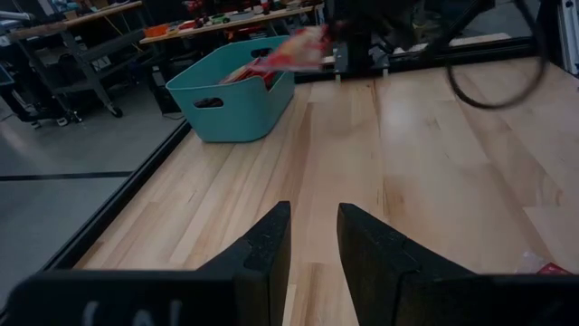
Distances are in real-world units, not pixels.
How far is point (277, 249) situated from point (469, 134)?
45.3 centimetres

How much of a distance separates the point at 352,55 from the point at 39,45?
148.47 inches

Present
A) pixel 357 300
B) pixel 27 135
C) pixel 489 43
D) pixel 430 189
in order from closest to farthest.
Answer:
pixel 357 300 → pixel 430 189 → pixel 489 43 → pixel 27 135

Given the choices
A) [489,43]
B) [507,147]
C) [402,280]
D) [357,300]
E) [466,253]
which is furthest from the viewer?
[489,43]

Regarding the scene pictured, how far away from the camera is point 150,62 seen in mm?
2818

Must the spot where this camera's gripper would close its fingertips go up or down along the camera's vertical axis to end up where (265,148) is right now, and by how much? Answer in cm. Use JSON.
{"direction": "up", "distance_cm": 5.0}

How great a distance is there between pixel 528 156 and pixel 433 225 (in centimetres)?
17.8

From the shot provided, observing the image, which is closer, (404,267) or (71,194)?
(404,267)

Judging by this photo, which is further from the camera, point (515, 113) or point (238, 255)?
point (515, 113)

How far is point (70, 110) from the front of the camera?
321.9 centimetres

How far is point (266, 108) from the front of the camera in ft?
1.669

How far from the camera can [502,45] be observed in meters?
0.621

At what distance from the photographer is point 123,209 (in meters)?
0.438

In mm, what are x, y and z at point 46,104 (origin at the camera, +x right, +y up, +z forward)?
(-2700, 674, 3191)

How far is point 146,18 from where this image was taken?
138.14 inches

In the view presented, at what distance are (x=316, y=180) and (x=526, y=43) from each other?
1.871 ft

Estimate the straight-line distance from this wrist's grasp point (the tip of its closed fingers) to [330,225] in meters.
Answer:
0.238

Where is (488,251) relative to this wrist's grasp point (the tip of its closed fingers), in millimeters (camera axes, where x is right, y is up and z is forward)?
(178, -63, 168)

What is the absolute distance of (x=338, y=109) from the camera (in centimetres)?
57.0

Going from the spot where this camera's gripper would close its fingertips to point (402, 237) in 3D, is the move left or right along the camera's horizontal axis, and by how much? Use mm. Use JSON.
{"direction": "right", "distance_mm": 18}

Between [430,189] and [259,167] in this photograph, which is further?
[259,167]

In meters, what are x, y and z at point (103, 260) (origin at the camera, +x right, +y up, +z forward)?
(-0.232, -0.116, 0.358)

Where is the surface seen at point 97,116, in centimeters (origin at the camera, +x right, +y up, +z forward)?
(-222.6, 56.6, 332.5)

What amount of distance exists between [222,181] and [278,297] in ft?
1.287

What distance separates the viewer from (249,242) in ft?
0.237

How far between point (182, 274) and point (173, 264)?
0.339m

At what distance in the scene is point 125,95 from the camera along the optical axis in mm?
3711
